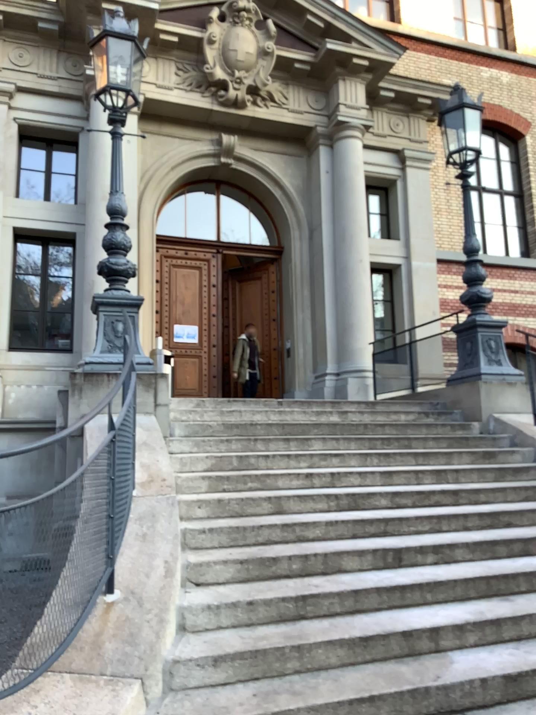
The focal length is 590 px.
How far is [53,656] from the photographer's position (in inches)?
94.5

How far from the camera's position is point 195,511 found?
3.90 m

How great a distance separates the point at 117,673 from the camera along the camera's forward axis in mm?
2363

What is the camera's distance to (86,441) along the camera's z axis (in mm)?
2637

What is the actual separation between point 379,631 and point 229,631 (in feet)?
2.50

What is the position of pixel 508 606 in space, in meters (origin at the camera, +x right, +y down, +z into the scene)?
(1.32, 1.40, 3.22)

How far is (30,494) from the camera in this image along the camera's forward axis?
7.56 ft

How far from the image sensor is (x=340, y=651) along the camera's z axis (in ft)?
9.43

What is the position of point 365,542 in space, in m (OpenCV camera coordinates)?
(0.64, 1.24, 3.81)

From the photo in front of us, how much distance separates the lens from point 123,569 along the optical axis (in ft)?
9.90

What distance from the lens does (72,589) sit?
8.09ft

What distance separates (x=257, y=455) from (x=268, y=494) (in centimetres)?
71

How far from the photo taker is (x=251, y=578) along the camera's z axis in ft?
10.9

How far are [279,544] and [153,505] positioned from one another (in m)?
0.83

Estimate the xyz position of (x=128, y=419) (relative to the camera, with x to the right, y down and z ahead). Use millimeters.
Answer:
(-791, 395, 3373)

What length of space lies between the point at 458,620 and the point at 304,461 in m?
2.01
